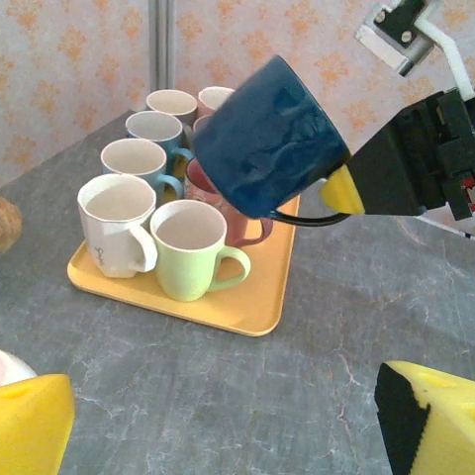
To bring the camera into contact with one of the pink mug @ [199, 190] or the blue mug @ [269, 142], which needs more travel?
the pink mug
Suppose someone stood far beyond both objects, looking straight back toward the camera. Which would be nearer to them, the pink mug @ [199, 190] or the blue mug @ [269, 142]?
the pink mug
